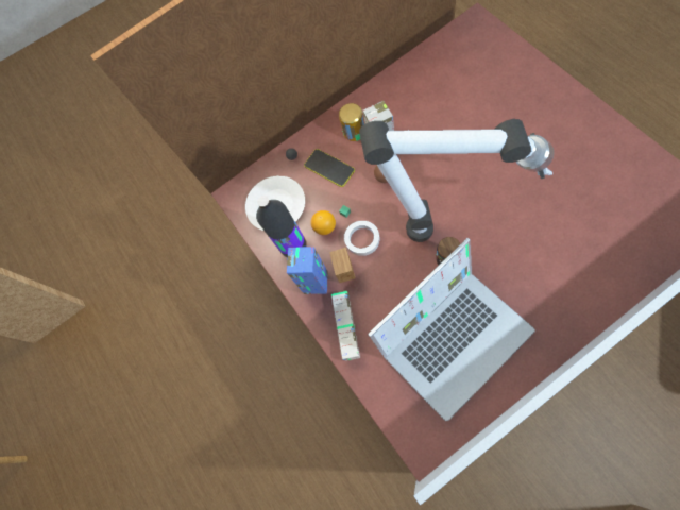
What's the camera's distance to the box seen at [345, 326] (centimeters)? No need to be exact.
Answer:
139cm
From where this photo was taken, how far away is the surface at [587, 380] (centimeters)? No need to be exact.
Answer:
192cm
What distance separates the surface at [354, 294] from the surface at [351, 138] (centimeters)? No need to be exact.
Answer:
52cm
